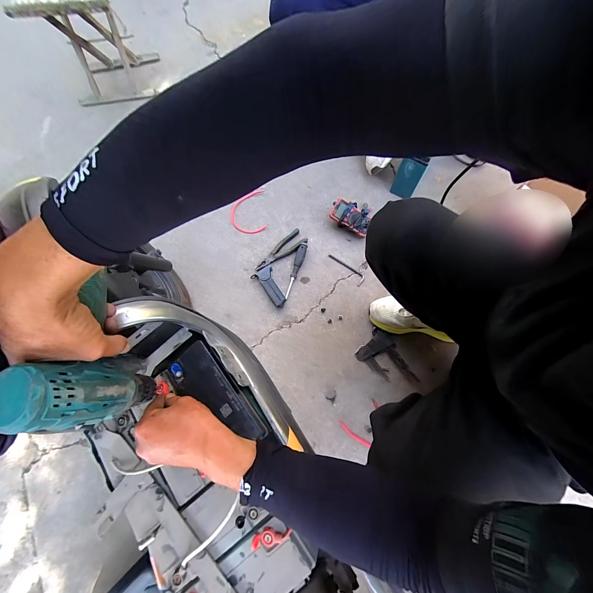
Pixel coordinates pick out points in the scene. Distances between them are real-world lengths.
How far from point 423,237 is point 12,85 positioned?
1.45m

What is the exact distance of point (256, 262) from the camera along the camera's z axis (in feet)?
2.72

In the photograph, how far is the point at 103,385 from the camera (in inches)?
9.75

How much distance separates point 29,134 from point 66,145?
3.96 inches

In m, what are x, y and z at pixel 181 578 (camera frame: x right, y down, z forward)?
(-0.149, 0.364, 0.331)

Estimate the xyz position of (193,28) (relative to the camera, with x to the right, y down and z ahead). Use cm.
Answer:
(-42.5, -110.7, 105.8)

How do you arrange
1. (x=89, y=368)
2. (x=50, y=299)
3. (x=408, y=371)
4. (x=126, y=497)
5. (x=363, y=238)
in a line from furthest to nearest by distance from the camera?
(x=363, y=238) > (x=408, y=371) > (x=126, y=497) > (x=89, y=368) > (x=50, y=299)

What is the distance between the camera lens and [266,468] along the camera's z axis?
0.27m

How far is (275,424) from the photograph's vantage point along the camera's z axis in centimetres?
39.2

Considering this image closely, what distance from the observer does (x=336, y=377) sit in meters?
0.70

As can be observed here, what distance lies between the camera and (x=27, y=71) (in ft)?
2.87

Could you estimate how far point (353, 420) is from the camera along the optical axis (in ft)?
2.17

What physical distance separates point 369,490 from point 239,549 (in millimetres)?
208

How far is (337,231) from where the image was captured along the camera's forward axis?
2.811 feet

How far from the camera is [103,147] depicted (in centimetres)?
15.4

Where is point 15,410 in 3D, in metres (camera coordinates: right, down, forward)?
(-0.201, 0.082, 0.183)

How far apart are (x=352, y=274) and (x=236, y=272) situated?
0.37 m

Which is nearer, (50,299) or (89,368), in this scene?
(50,299)

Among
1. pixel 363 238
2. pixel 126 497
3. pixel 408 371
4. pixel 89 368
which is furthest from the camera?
pixel 363 238

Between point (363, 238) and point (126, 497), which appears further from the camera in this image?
point (363, 238)

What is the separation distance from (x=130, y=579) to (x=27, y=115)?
56.72 inches

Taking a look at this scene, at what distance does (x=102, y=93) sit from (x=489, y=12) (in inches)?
52.32

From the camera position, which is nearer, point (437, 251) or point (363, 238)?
point (437, 251)
